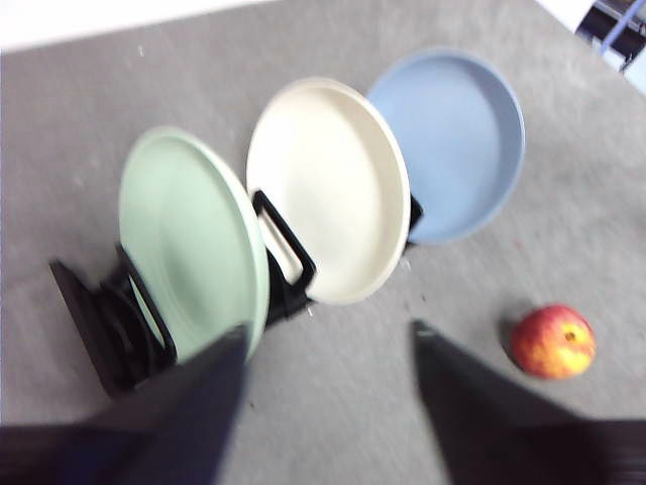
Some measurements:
For this image, is the camera closer to the surface at (439, 79) or not, when compared with the surface at (510, 44)?
A) No B) Yes
Answer: B)
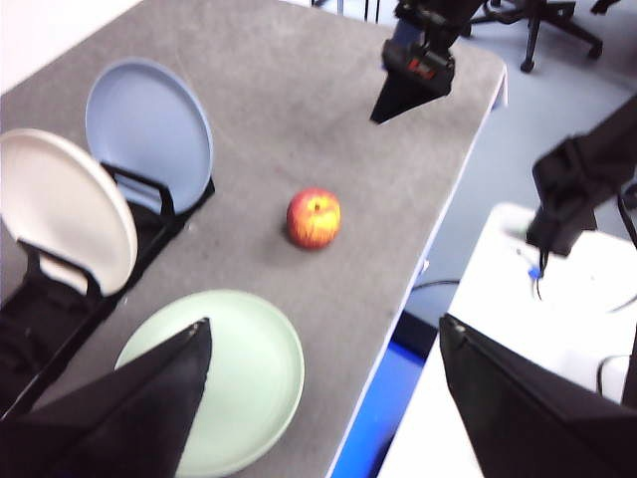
For this image, is the camera closer to the surface at (549, 250) or not, when compared with the surface at (40, 413)?
A) Yes B) No
Answer: B)
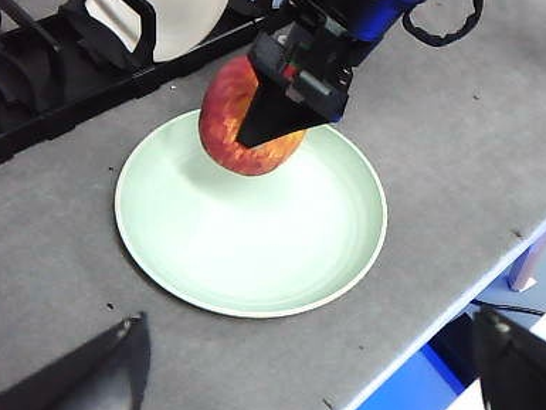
For this image, is the camera closer to the surface at (241, 9) or not, when compared with the surface at (302, 406)?
A) Yes B) No
Answer: B)
